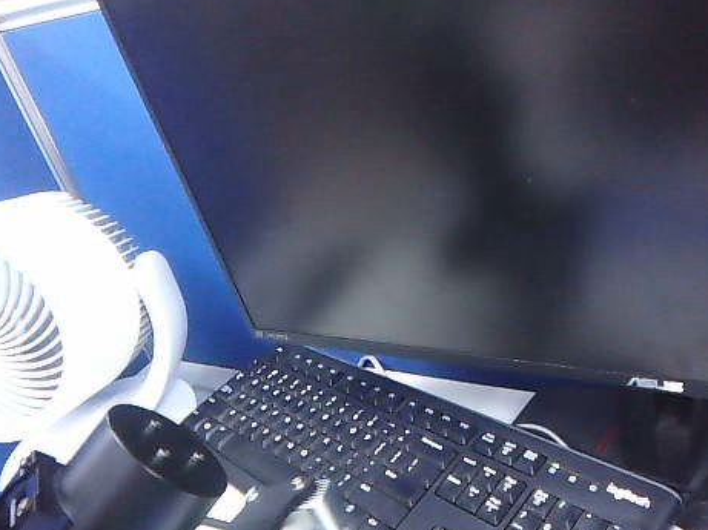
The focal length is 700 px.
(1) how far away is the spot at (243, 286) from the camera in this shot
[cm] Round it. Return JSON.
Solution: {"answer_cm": 53}
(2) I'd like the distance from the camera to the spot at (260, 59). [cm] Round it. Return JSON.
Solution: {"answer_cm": 39}
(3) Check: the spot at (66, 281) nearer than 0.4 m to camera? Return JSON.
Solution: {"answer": false}
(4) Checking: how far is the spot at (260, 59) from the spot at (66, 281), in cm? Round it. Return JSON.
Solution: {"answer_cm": 29}
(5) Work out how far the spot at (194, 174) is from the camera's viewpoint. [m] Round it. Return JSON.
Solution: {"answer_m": 0.48}
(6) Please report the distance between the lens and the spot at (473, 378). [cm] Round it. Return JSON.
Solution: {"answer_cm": 64}
